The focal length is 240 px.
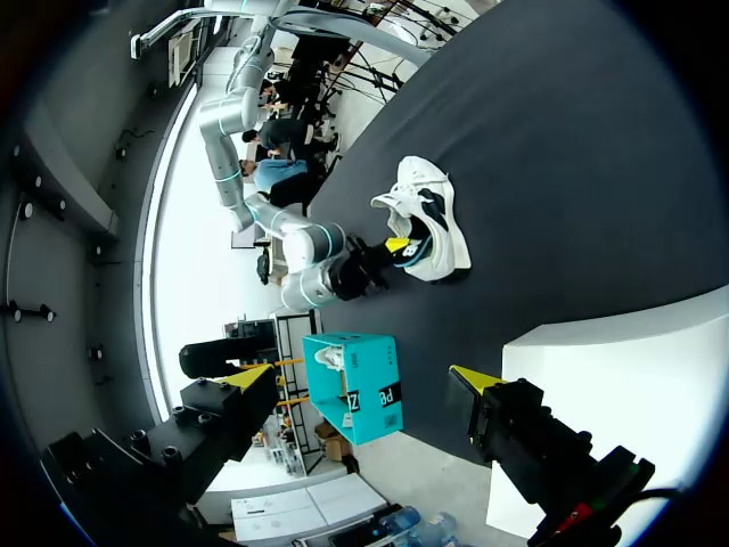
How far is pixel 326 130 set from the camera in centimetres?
311.7

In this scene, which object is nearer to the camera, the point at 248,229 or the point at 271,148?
the point at 271,148

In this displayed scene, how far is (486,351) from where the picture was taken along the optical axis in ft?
1.258

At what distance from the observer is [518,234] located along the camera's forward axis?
1.064 feet

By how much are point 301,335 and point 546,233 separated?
3.509 m

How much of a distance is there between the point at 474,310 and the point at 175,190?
4157mm

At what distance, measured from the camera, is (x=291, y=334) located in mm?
3391

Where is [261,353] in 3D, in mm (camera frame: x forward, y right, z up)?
(2522, -1167, -863)

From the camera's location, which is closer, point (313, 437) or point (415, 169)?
point (415, 169)

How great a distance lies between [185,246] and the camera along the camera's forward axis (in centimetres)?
276.4

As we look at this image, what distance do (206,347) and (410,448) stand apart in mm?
2102

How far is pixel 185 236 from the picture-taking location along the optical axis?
2779mm

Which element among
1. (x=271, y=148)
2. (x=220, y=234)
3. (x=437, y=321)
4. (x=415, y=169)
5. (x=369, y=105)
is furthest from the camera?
(x=220, y=234)

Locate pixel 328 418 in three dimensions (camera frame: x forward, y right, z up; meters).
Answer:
(0.709, -0.113, -0.470)

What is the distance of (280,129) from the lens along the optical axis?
2463 mm

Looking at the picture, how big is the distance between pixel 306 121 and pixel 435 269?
11.842ft

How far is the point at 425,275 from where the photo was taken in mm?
424

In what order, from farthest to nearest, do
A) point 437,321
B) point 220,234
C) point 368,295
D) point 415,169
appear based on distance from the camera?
1. point 220,234
2. point 368,295
3. point 437,321
4. point 415,169

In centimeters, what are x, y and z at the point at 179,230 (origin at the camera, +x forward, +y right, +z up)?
(274.2, -269.2, 71.4)

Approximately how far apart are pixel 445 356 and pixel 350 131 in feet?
9.154

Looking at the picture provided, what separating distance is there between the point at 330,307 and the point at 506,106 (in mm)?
940

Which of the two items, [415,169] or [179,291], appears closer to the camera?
[415,169]

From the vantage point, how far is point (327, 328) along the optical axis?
107.9 centimetres
